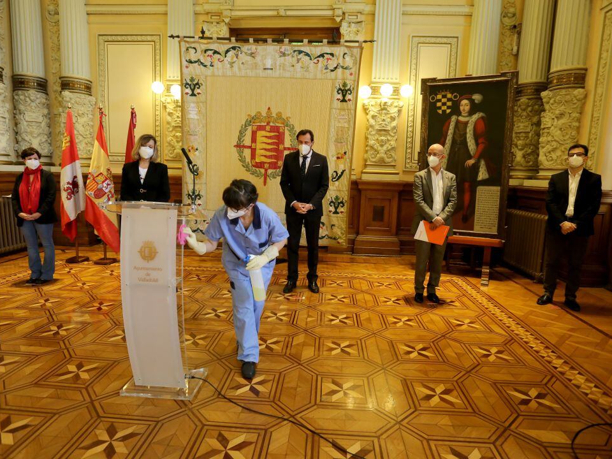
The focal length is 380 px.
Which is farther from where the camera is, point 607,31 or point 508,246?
point 508,246

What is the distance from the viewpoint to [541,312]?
343cm

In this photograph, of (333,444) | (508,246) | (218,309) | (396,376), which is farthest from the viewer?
(508,246)

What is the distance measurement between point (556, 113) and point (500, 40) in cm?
155

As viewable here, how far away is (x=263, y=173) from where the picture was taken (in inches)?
195

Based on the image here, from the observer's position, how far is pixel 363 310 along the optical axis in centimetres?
336

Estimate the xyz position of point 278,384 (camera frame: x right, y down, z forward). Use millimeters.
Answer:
(-155, 886, 2141)

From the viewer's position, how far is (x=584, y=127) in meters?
4.42

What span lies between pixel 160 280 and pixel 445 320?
2.40m

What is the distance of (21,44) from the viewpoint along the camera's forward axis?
5.50 metres

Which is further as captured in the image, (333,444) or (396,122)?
(396,122)

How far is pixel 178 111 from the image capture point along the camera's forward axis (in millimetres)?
5736

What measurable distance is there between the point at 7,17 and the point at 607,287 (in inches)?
342

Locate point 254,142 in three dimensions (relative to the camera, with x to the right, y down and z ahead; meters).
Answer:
(-0.67, -1.14, 4.91)

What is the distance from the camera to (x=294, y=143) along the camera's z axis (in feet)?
16.1

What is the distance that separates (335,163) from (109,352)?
3.41 m

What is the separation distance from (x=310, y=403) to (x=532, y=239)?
3.77 metres

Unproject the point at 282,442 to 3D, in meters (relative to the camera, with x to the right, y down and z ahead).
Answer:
(-0.10, 0.95, 1.68)

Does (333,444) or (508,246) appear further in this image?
(508,246)

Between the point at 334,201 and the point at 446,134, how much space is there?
1614 millimetres

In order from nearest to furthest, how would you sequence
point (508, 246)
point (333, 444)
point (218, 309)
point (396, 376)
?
1. point (333, 444)
2. point (396, 376)
3. point (218, 309)
4. point (508, 246)

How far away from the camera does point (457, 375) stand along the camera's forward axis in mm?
2284

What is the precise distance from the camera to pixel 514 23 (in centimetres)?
534
